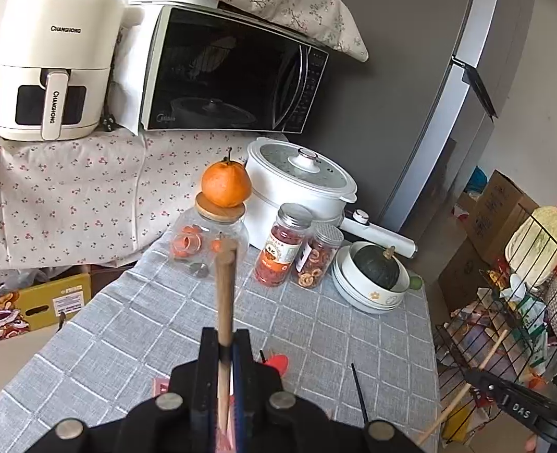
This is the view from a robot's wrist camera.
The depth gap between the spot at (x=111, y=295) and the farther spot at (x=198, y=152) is 0.278 m.
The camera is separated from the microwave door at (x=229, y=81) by 0.607 m.
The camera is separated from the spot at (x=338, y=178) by 0.657 m.
